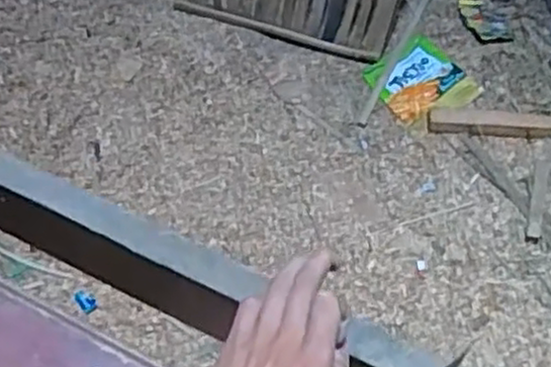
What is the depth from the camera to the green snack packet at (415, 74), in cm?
132.4
